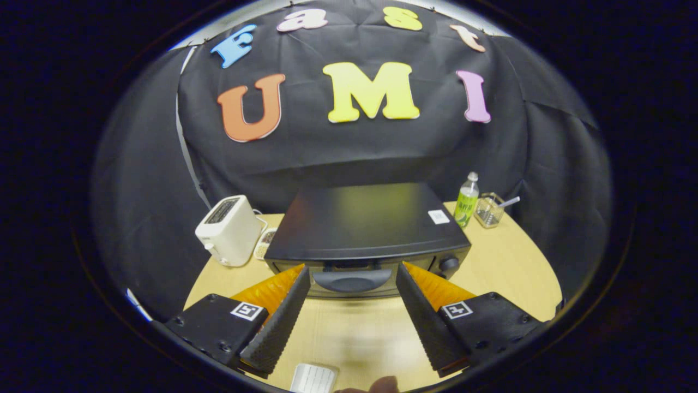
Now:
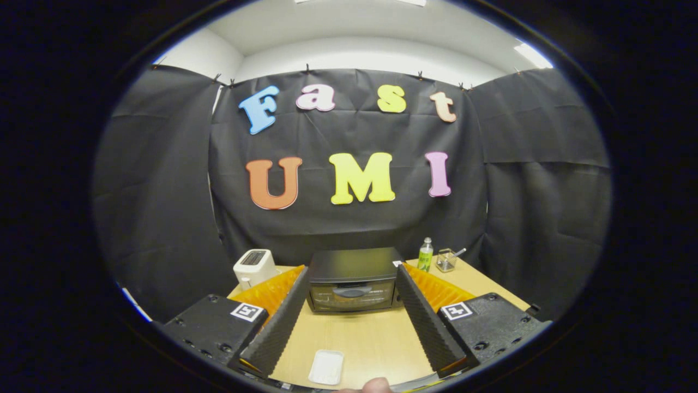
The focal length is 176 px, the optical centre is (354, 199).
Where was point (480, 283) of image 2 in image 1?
[524, 247]
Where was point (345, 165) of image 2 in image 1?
[346, 75]
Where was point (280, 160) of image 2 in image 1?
[256, 82]
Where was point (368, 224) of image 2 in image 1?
[384, 149]
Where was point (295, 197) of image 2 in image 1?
[278, 119]
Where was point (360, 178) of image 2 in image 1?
[368, 89]
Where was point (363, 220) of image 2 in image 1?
[376, 144]
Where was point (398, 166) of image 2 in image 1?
[421, 79]
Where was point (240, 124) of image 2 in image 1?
[212, 64]
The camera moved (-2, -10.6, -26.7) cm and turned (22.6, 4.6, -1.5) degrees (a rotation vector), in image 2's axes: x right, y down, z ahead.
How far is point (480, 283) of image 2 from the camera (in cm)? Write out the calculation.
In image 1: (524, 247)
Lens distortion: too large to triangulate
Depth ≈ 52.4 cm
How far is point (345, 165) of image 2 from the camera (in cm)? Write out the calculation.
In image 1: (346, 75)
Lens distortion: too large to triangulate
Depth ≈ 94.5 cm
